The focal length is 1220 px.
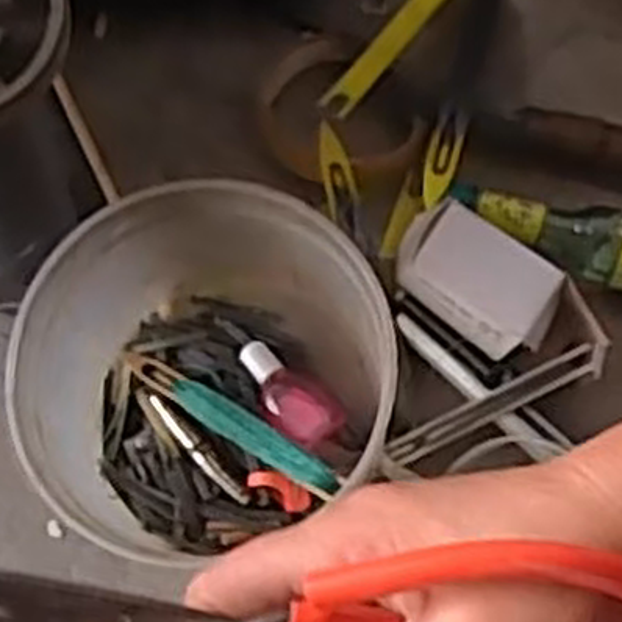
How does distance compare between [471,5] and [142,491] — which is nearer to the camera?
[142,491]

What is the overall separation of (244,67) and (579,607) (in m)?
0.461

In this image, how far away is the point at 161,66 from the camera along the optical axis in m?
0.684

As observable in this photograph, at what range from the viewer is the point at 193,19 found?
0.686m

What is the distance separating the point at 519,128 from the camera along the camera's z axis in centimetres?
64.7

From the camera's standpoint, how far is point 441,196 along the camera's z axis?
61.3 cm

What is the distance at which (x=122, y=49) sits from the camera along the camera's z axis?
685mm

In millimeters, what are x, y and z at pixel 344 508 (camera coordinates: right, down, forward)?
(8, 49, 301)

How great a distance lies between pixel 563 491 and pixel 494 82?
1.420ft

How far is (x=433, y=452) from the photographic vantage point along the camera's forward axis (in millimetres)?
597

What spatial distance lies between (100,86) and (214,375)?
18.5 cm

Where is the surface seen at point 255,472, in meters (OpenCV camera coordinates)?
(-0.026, 0.077, 0.578)

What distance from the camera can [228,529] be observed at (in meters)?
0.575

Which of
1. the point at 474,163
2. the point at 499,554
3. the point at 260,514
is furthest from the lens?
the point at 474,163

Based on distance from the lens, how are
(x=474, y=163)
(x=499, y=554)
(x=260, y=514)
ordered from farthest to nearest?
(x=474, y=163), (x=260, y=514), (x=499, y=554)

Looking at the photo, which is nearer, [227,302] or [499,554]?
[499,554]

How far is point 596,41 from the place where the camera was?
692mm

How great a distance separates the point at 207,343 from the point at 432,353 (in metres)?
0.113

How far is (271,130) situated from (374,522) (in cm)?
40.4

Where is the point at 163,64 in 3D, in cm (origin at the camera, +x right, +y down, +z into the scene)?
(-8.1, -13.4, 68.4)

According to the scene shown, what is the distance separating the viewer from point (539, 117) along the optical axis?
652mm

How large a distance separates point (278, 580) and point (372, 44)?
1.391 ft
